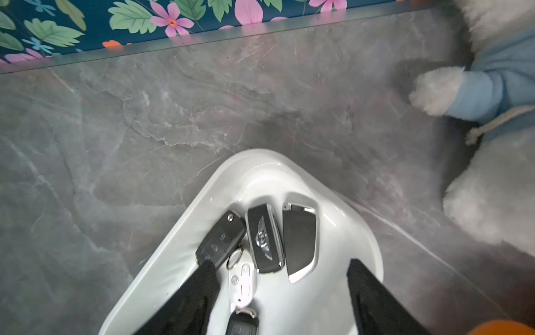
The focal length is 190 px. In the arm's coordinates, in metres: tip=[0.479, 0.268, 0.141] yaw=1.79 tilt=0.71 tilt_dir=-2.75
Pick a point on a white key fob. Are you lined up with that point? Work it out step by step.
White key fob: pixel (243, 281)
Spot straight below the gripper: (290, 240)
Error right in the picture ≈ -0.052 m
Error up in the picture ≈ -0.042 m
Picture right, in the arm's axes = (cos(yaw), sin(yaw)) = (cos(1.79), sin(1.79)) = (-0.217, 0.976)
Picture up, in the arm's axes = (-sin(yaw), cos(yaw)) = (-0.976, -0.217)
Move = error right * picture right + error up * picture up = -0.052 * (-0.217, 0.976) + (-0.042) * (-0.976, -0.217) = (0.052, -0.042) m
Goal = tip + move = (0.479, 0.268) + (0.052, -0.042) = (0.531, 0.226) m
Distance to move = sqrt(0.052^2 + (-0.042)^2) = 0.067 m
Lined up (within 0.02 m)? 0.067 >= 0.02, so no
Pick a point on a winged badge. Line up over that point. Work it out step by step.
Winged badge: pixel (264, 237)
Spot straight below the gripper: (290, 240)
Error right in the picture ≈ -0.027 m
Error up in the picture ≈ 0.002 m
Picture right, in the arm's axes = (cos(yaw), sin(yaw)) = (cos(1.79), sin(1.79)) = (-0.217, 0.976)
Picture up, in the arm's axes = (-sin(yaw), cos(yaw)) = (-0.976, -0.217)
Move = error right * picture right + error up * picture up = -0.027 * (-0.217, 0.976) + 0.002 * (-0.976, -0.217) = (0.004, -0.027) m
Goal = tip + move = (0.479, 0.268) + (0.004, -0.027) = (0.483, 0.241) m
Distance to move = sqrt(0.004^2 + (-0.027)^2) = 0.027 m
Lined up already (within 0.02 m)? 0.027 >= 0.02, so no
